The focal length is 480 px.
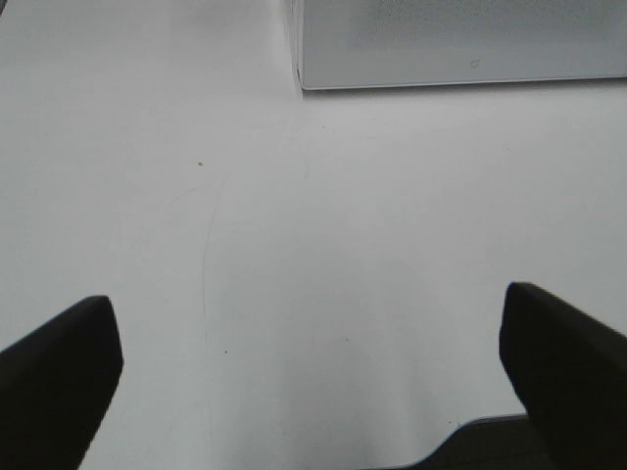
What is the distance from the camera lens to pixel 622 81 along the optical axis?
52.9cm

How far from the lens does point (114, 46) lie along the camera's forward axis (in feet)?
1.812

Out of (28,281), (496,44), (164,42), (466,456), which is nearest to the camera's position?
(466,456)

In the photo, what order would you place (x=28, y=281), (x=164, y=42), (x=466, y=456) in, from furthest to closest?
(x=164, y=42) → (x=28, y=281) → (x=466, y=456)

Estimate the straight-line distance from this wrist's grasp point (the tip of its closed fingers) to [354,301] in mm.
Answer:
263

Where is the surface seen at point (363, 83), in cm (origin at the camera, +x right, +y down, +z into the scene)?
(5.3, -13.3, 49.6)

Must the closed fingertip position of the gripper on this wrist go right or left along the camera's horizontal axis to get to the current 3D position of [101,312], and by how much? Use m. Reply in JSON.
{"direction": "left", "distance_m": 0.048}

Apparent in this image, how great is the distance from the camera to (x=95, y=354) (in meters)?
0.108

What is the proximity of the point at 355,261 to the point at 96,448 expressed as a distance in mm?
224

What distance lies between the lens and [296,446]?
0.319 metres

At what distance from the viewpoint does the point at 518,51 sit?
479 mm

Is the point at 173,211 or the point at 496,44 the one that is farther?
the point at 496,44

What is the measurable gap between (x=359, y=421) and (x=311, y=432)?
33 mm

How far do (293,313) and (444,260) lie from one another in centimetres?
13.2

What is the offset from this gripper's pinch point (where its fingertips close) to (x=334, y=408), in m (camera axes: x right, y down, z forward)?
(0.016, 0.102, 0.212)

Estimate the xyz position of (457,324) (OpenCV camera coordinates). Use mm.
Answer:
(110, 84, 369)

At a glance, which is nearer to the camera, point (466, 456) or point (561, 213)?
point (466, 456)

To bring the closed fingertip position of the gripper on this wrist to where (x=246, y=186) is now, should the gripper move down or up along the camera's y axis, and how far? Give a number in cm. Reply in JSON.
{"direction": "up", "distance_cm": 5.7}

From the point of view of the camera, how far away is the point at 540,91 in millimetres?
518

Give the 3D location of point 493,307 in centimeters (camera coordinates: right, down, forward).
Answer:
(14.1, 7.3, 37.7)

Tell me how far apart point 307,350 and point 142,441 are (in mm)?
123

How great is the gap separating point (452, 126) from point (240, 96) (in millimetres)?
220

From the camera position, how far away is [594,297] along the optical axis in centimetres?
38.4

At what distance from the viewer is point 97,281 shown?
0.385m

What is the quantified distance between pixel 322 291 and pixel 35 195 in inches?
10.60

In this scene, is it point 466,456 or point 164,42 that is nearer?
point 466,456

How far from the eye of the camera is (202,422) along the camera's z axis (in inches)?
12.84
